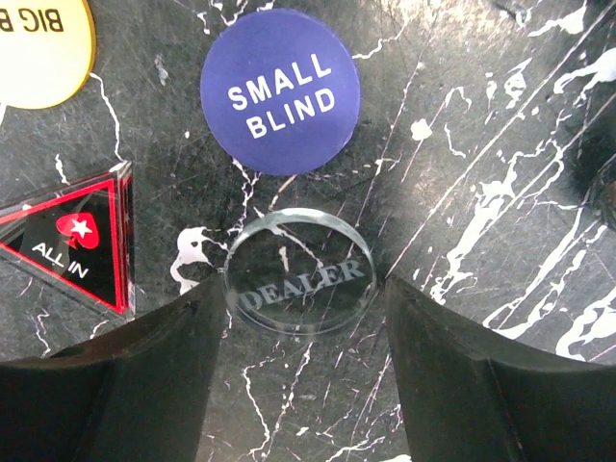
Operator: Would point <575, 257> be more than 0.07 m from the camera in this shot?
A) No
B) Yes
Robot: B
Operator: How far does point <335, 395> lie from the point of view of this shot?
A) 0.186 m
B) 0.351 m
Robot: A
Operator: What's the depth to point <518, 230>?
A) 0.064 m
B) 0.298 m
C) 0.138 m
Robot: C
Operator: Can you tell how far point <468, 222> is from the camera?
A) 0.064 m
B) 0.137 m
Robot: B
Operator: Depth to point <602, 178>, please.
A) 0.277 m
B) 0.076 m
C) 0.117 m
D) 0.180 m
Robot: C
